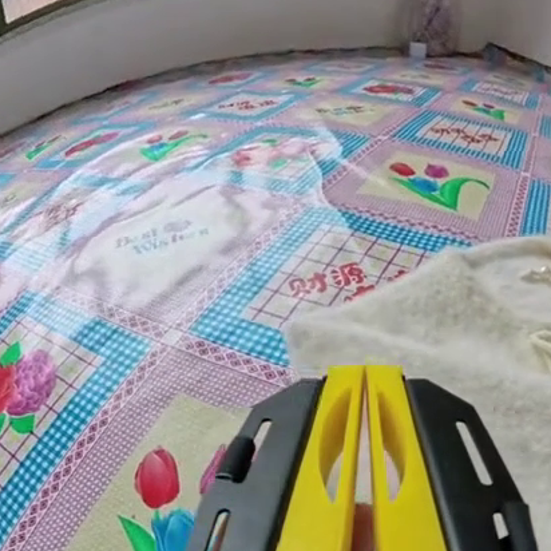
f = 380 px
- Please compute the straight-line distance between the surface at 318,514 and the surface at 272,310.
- 0.279 m
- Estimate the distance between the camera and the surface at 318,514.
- 0.066 m
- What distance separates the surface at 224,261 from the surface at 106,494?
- 0.253 m
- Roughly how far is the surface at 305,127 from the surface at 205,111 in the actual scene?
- 0.296 m
